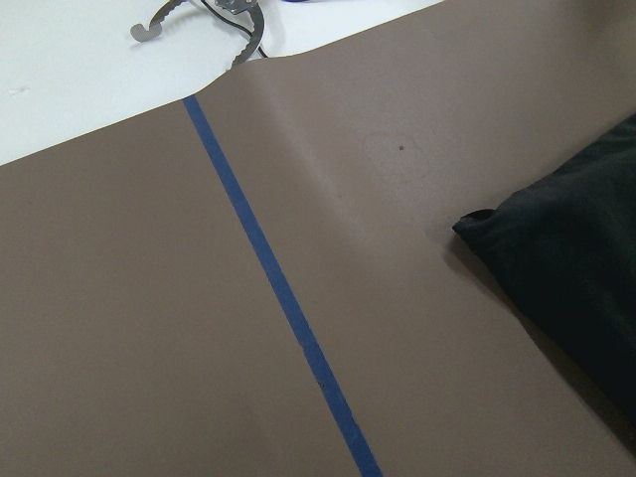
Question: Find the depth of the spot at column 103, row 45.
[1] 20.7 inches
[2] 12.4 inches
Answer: [1]

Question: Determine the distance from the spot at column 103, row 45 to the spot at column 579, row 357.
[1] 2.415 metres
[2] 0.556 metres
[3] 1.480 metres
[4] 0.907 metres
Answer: [2]

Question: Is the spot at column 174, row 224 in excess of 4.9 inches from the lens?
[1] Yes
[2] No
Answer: [1]

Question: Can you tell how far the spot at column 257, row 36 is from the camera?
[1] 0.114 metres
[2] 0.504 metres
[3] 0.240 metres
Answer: [2]

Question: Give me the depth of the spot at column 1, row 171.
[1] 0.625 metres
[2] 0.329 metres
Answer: [2]

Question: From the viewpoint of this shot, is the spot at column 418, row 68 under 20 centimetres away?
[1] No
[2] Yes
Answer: [1]

